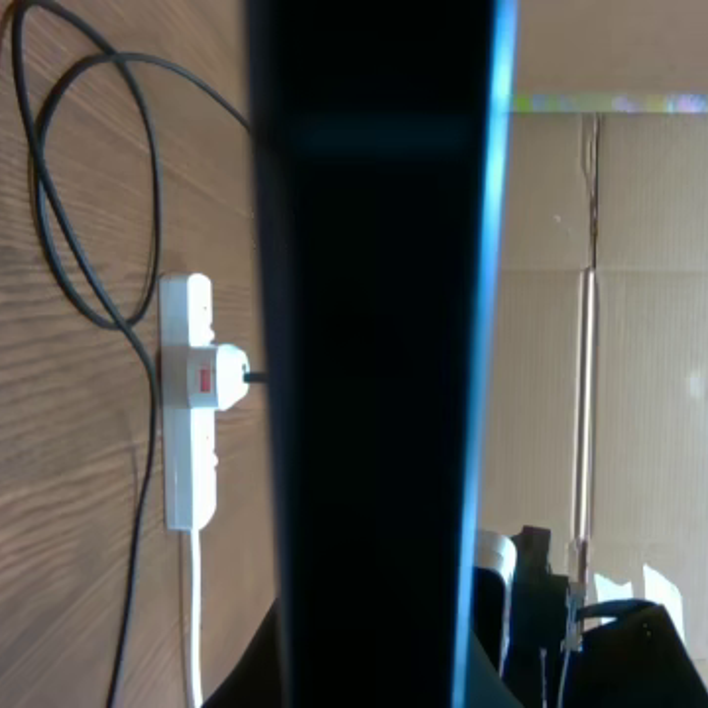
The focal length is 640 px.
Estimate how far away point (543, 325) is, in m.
0.891
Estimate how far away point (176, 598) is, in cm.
53.1
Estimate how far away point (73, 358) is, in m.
0.371
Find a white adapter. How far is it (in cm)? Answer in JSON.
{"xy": [203, 364], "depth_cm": 48.2}
